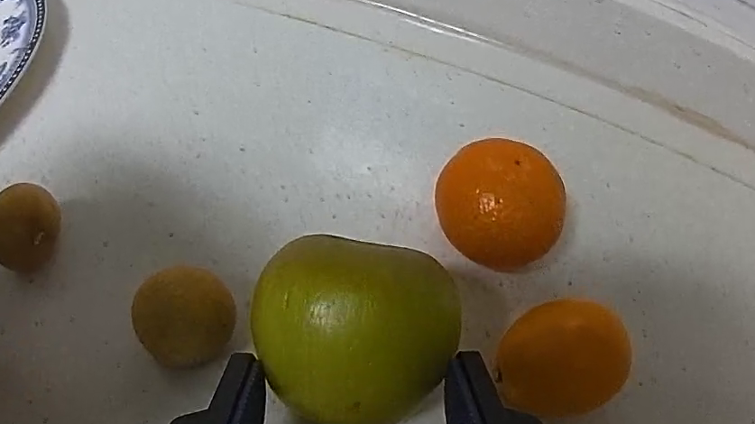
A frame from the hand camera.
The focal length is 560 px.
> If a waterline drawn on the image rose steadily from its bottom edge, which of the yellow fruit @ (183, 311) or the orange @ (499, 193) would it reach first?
the yellow fruit
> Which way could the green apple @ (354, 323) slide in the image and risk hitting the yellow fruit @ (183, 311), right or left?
left
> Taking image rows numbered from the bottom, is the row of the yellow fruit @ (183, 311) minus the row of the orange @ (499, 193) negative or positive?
negative
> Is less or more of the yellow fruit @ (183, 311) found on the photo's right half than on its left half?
less
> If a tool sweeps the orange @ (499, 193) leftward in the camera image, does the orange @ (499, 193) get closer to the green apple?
yes
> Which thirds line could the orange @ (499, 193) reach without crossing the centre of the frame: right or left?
right
